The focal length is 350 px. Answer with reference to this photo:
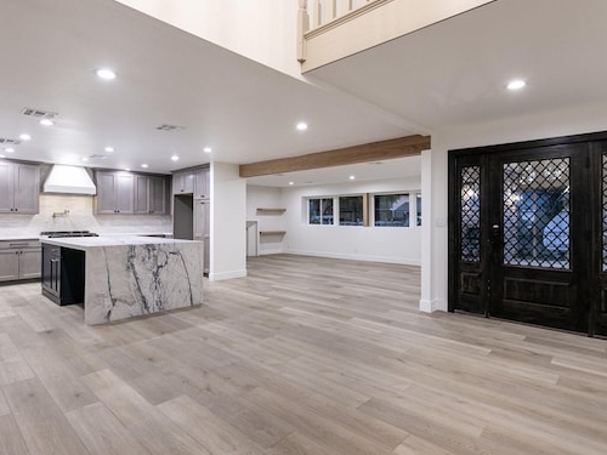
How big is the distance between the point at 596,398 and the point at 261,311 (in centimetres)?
334

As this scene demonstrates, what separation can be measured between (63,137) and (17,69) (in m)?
2.53

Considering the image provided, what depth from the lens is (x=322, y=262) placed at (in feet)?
32.8

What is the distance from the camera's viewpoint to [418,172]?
28.7 feet

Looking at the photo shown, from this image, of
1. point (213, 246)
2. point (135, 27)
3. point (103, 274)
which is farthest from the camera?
point (213, 246)

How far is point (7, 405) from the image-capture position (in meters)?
2.23

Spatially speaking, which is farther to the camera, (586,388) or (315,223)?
(315,223)

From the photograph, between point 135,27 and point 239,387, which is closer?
point 135,27

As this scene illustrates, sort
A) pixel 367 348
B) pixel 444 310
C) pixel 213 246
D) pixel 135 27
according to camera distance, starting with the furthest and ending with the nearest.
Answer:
pixel 213 246
pixel 444 310
pixel 367 348
pixel 135 27

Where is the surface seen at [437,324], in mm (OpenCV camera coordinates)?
(1558, 1135, 4303)

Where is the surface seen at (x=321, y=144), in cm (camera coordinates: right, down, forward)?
(26, -130, 556)

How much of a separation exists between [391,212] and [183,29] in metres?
8.84

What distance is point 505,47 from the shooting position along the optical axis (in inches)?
97.4

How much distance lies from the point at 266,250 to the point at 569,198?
9.05 m

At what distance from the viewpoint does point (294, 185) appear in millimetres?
11625

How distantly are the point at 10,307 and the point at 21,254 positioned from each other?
1.96 m

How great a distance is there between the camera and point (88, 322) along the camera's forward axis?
158 inches

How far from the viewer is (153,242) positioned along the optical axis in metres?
4.68

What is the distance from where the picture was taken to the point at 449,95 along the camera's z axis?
134 inches

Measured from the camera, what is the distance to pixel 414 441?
2082 millimetres

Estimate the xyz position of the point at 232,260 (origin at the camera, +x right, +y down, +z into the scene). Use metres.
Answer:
(-1.52, 0.69, 7.37)

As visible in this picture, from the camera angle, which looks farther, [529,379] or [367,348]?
[367,348]

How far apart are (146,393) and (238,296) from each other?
3135 mm
